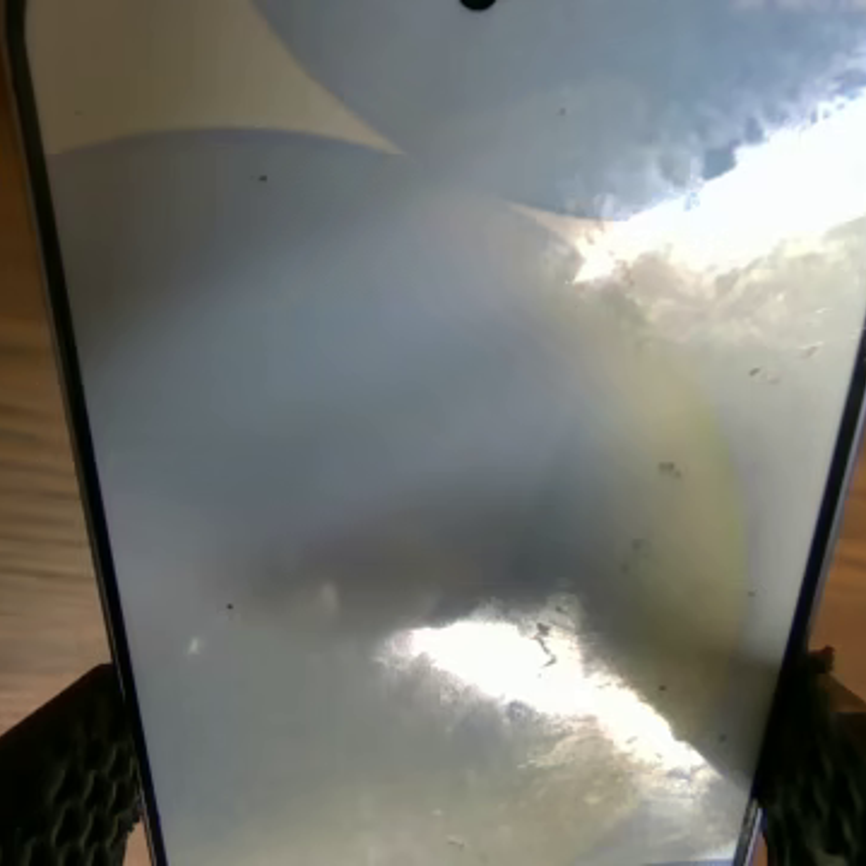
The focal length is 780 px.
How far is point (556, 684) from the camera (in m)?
0.084
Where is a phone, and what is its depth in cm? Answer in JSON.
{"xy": [477, 241], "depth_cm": 6.7}
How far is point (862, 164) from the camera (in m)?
0.066
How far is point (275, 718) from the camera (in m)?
0.085
